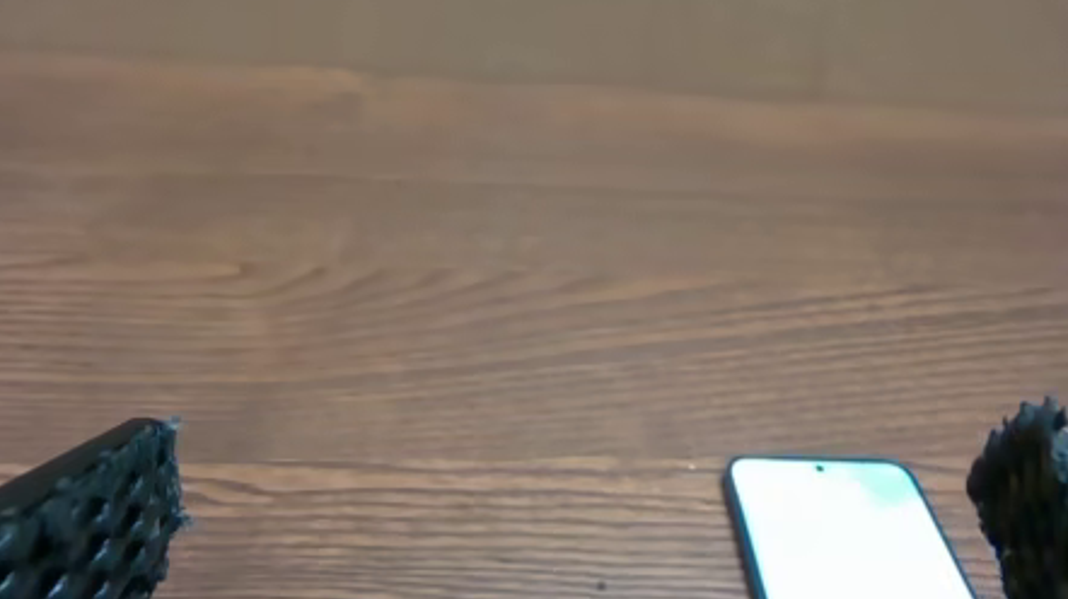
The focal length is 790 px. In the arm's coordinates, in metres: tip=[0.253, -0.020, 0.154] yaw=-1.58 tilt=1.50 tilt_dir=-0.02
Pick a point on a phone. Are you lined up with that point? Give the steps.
Phone: at (842, 544)
Going straight down, the gripper lands: below the image
Offset right in the image ≈ 0.124 m
Offset up in the image ≈ 0.111 m
Image right, in the arm's axes = (cos(yaw), sin(yaw)) = (cos(-1.58), sin(-1.58)) = (-0.009, -1.000)
Image up, in the arm's axes = (-sin(yaw), cos(yaw)) = (1.000, -0.009)
Move = offset right * image right + offset up * image up = 0.124 * (-0.009, -1.000) + 0.111 * (1.000, -0.009) = (0.110, -0.125) m
Target = tip + move = (0.253, -0.020) + (0.110, -0.125) = (0.363, -0.145) m
Length of the move = sqrt(0.110^2 + (-0.125)^2) = 0.167 m
Lined up (within 0.02 m)? 0.167 >= 0.02, so no
